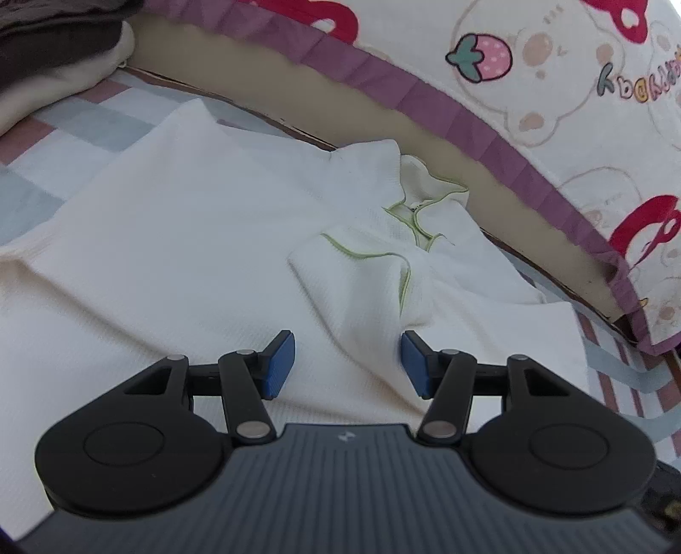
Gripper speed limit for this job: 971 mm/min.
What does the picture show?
A two-fingered gripper with blue tips is over a white garment with green trim, which lies on a checked cloth beside a beige panel and a cartoon-print fabric.
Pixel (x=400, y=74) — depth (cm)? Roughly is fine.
31 cm
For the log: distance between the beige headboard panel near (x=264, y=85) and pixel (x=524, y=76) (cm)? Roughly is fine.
31 cm
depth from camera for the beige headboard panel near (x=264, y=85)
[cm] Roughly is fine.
32 cm
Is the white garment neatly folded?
No, it is spread out loosely and rumpled.
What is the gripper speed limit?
The gripper speed limit is 971 mm/min.
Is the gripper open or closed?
It is open.
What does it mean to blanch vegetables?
Boil briefly, then chill in ice water.
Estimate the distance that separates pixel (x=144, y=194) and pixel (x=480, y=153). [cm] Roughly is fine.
37 cm
